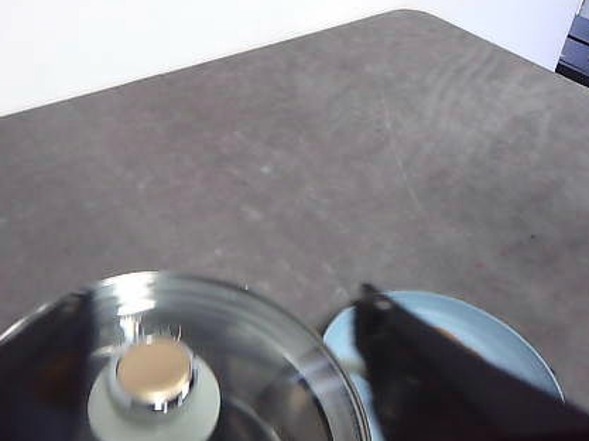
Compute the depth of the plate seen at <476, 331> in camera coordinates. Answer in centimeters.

It's roughly 58.3 centimeters from the lens.

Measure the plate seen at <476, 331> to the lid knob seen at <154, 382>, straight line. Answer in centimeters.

Close to 37.5 centimeters.

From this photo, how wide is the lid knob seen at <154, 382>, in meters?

About 0.038 meters, judging by the image.

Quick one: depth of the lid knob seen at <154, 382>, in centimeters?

It's 31.8 centimeters away.

